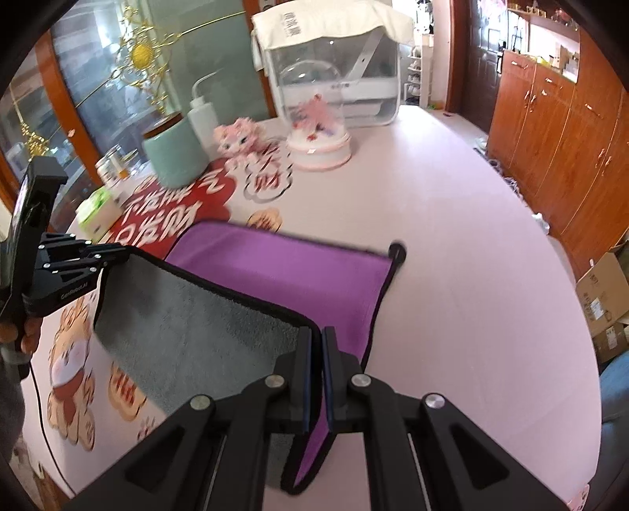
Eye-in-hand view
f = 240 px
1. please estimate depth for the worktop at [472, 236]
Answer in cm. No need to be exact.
Roughly 25 centimeters.
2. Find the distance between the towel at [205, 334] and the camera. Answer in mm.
It's about 166 millimeters away.
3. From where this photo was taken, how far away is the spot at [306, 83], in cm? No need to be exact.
27 centimeters from the camera.
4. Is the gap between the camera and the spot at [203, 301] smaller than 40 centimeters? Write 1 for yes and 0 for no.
1
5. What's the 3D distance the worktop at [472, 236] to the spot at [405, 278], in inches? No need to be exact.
Just about 5 inches.
